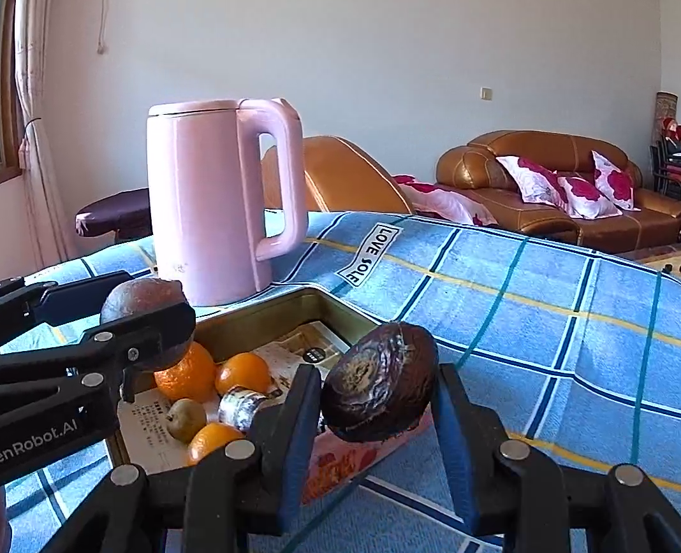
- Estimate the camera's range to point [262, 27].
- Around 188 centimetres
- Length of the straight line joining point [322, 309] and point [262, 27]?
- Around 216 centimetres
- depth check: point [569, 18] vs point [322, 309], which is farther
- Point [569, 18]
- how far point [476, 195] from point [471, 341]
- Around 192 centimetres
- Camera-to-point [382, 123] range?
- Around 230 centimetres
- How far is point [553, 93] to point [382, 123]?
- Around 150 centimetres
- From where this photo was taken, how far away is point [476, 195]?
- Around 206 centimetres
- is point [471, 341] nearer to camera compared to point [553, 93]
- Yes
